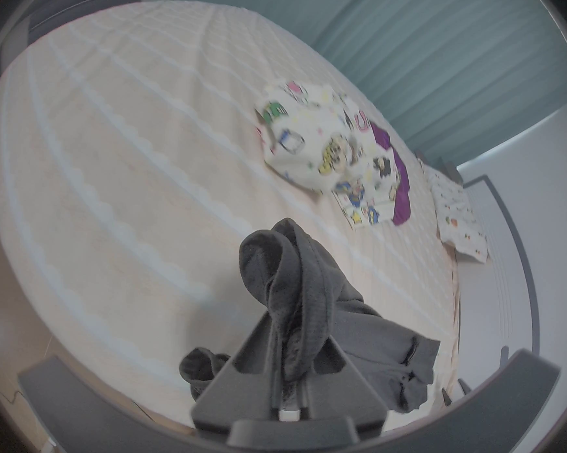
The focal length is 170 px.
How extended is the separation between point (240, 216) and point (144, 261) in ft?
0.34

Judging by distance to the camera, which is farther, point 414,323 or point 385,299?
point 414,323

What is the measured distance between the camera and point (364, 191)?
284mm

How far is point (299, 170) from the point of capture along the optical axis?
208mm

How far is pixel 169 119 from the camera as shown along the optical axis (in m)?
0.16

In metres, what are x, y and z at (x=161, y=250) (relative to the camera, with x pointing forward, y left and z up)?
(0.129, 0.108, -0.022)

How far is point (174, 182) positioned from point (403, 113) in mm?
1667

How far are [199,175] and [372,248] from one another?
300 millimetres

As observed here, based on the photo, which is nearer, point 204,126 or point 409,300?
point 204,126

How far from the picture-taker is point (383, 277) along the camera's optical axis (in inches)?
11.19

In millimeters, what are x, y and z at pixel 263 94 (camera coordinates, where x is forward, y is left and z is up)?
(270, 39, 252)

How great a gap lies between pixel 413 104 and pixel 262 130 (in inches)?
60.23

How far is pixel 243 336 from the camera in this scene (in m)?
0.14

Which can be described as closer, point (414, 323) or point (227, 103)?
point (227, 103)

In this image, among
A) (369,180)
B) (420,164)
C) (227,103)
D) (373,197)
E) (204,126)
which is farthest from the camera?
(420,164)

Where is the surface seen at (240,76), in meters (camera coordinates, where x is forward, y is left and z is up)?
(0.257, 0.086, 0.296)

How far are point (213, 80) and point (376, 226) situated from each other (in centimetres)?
41.4

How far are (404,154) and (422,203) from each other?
1.065 ft

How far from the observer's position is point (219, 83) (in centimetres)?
22.2

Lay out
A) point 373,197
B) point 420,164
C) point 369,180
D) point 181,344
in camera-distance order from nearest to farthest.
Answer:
point 181,344 < point 369,180 < point 373,197 < point 420,164

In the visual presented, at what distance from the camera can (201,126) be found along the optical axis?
0.607 ft

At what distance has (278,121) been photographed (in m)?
0.20

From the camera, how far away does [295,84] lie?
0.755ft
